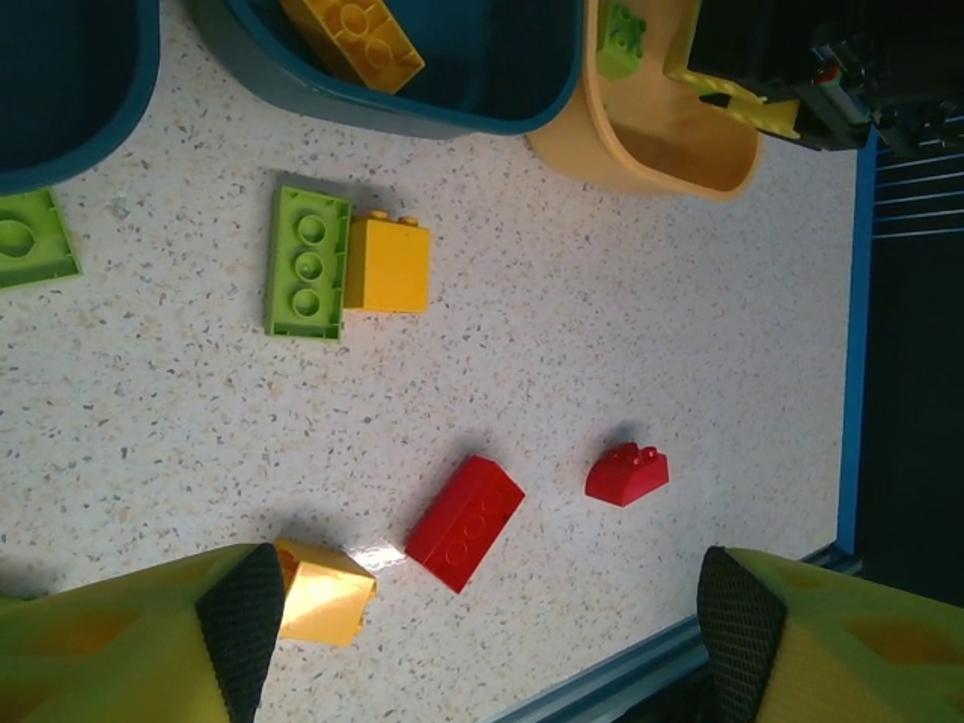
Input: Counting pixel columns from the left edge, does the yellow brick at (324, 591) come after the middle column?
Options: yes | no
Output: no
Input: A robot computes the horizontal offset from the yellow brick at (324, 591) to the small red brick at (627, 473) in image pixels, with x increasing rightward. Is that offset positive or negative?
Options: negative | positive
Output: positive
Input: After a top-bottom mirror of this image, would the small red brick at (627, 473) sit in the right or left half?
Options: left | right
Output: right
